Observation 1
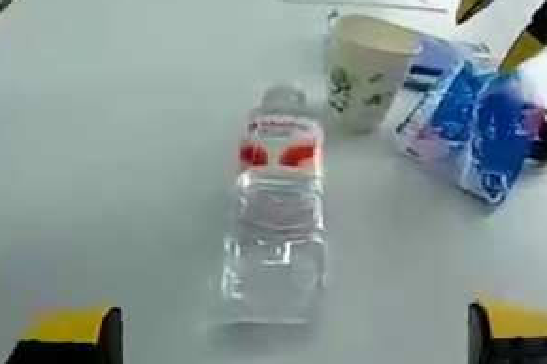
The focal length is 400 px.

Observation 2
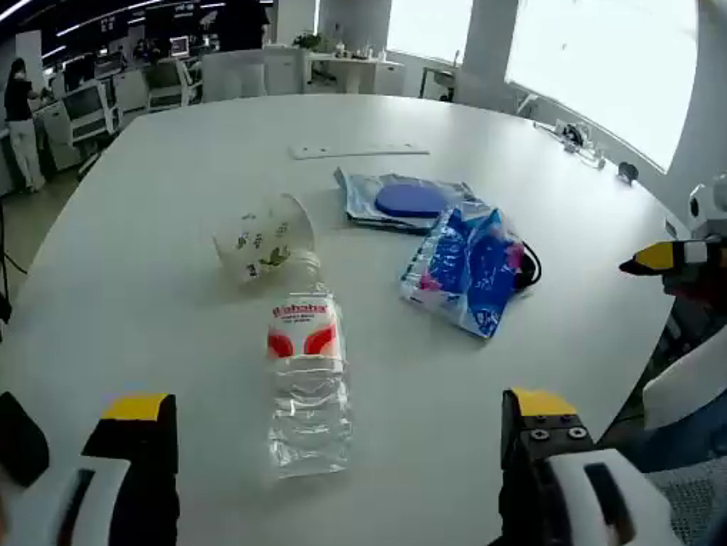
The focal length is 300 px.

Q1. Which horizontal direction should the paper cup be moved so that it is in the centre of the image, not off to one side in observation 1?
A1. left

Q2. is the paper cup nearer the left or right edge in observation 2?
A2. left

